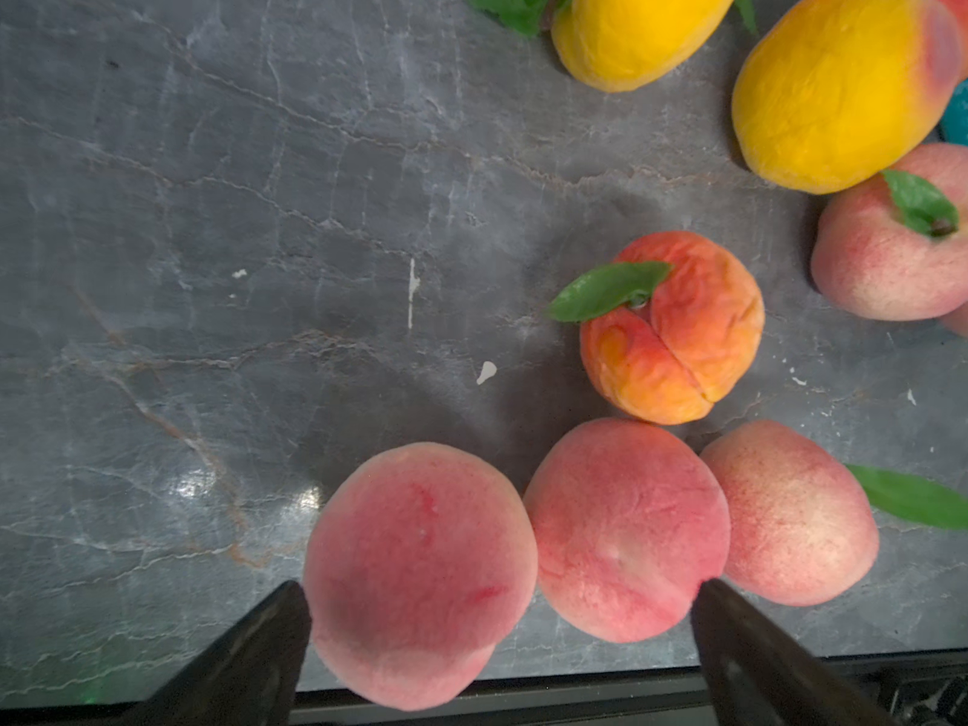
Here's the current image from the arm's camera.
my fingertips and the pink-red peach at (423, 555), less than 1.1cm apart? no
